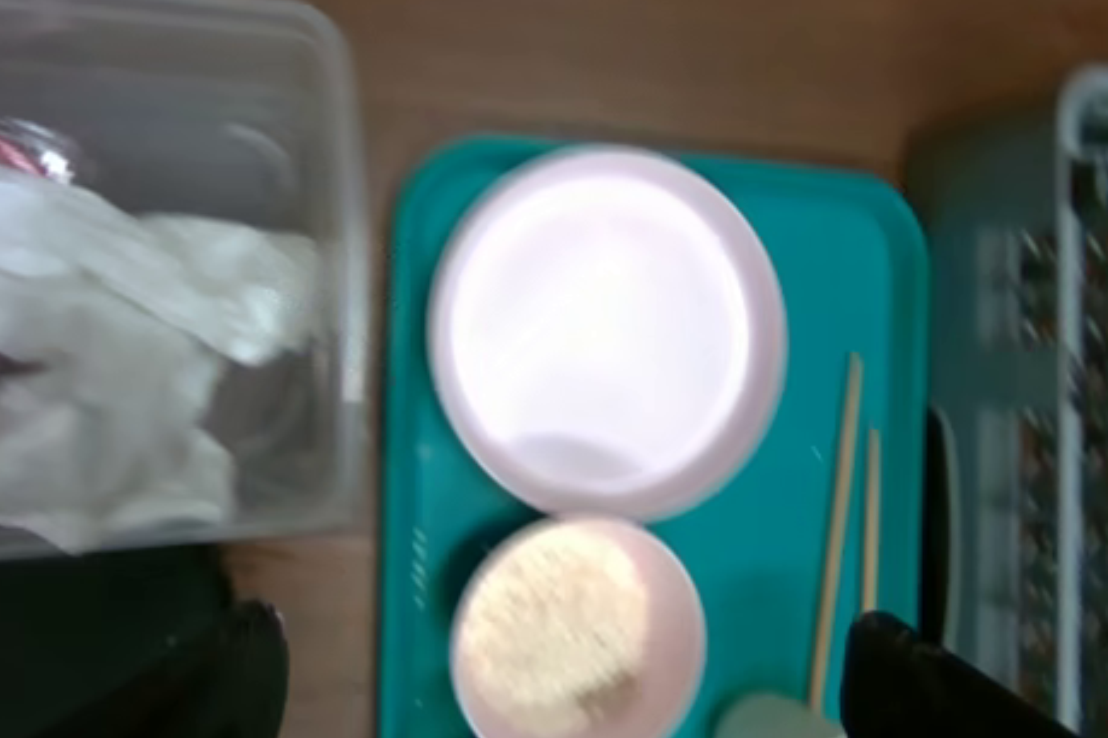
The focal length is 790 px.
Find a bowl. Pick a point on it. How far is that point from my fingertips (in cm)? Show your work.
Where the fingertips would meet: pixel (559, 642), depth ~ 9.5 cm
Bowl: pixel (582, 736), depth ~ 37.6 cm
Ahead = object depth - fingertip depth = 37.6 - 9.5 = 28.1 cm
Right of the fingertips ~ 0.8 cm
Down from the fingertips ~ 14.5 cm
Total distance = sqrt(ahead**2 + right**2 + down**2) = sqrt(28.1**2 + 0.8**2 + 14.5**2) = 31.6 cm
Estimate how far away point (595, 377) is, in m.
0.40
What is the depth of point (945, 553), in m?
0.44
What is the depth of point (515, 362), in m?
0.39
